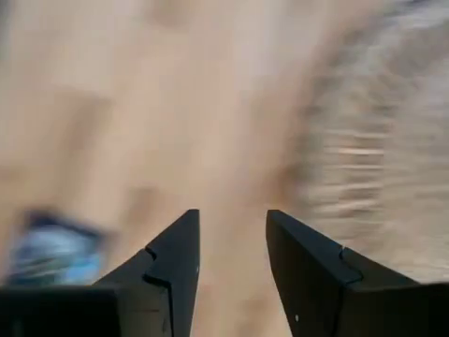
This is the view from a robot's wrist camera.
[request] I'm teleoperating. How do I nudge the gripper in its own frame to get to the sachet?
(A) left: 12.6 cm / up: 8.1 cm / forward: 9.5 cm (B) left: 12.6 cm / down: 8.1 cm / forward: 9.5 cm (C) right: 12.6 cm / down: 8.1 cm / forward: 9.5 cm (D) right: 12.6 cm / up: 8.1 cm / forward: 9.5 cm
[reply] B
